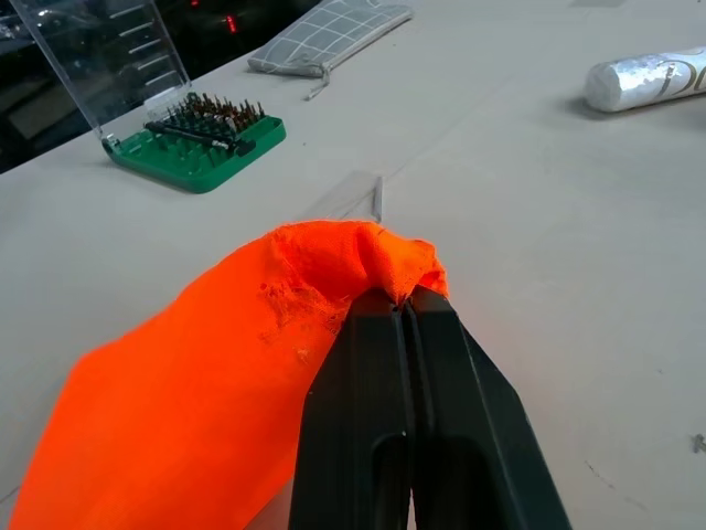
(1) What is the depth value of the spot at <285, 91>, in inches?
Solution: Estimated at 17.8 inches.
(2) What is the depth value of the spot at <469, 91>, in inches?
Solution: Estimated at 14.7 inches.
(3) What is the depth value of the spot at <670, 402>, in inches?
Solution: Estimated at 6.0 inches.
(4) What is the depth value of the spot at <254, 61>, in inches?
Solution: Estimated at 20.3 inches.
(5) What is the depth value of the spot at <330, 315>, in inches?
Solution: Estimated at 4.3 inches.
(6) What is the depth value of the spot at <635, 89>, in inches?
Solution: Estimated at 11.5 inches.
